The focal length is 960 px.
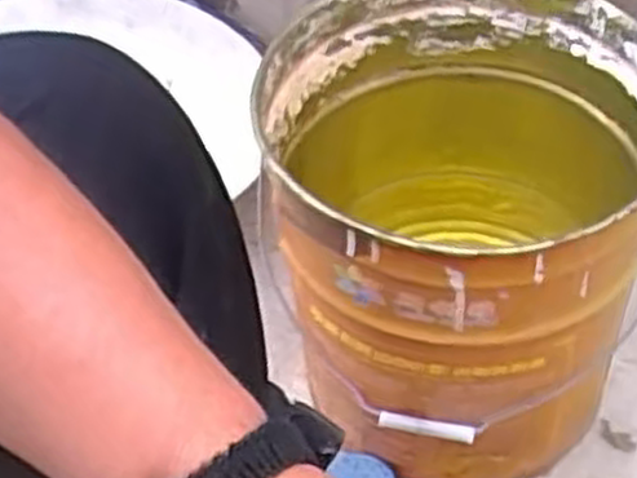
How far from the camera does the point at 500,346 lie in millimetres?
644

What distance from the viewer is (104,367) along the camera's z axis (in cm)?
29.8

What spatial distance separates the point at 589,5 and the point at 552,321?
10.43 inches

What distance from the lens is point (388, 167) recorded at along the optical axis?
0.952 metres

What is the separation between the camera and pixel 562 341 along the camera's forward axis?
0.659 m

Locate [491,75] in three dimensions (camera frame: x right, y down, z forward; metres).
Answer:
(0.154, -0.145, 0.837)

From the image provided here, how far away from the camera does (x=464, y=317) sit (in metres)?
0.618

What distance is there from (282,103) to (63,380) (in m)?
0.466

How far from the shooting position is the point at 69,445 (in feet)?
0.988

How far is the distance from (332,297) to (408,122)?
0.292m

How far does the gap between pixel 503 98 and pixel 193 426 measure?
621mm

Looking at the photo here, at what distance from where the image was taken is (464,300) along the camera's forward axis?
60.3cm

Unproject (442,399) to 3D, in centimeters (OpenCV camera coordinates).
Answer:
(9.3, 11.9, 70.8)

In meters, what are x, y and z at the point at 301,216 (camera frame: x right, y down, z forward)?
(-0.009, -0.015, 0.634)

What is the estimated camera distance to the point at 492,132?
0.877 m

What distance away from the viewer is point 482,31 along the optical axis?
2.641 feet
